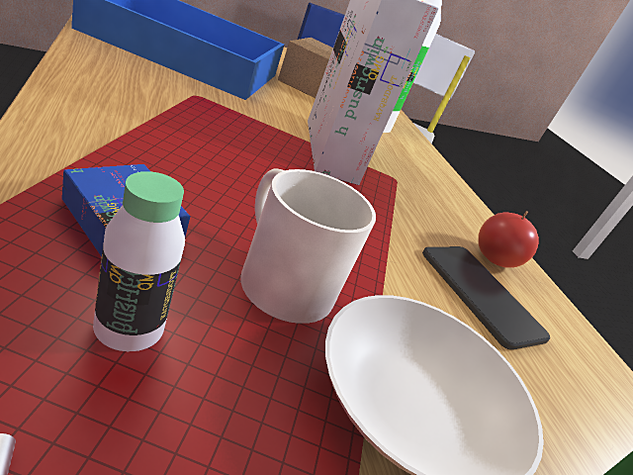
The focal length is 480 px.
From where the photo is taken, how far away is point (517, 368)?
0.42 metres

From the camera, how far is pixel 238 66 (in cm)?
69.8

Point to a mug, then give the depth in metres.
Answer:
(302,249), 0.331 metres

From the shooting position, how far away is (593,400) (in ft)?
1.38

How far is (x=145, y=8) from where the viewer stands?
84.8 centimetres

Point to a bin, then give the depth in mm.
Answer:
(182, 45), 697 mm

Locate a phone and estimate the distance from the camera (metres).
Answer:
[487, 298], 0.482 metres

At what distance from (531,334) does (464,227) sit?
0.20 metres

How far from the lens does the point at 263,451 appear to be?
0.28m

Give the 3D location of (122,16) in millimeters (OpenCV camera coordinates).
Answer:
(-281, -320, 692)

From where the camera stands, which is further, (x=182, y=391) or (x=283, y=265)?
(x=283, y=265)

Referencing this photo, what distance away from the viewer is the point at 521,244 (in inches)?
20.76

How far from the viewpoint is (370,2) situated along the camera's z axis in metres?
0.53

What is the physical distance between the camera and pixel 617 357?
49.2 cm

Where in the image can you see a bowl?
[430, 390]

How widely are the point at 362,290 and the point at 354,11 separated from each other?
1.212 ft

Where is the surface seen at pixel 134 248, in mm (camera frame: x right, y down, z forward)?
(-97, 6, 255)

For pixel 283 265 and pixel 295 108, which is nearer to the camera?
pixel 283 265

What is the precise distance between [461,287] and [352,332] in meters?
0.18

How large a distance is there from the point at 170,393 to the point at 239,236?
179 millimetres
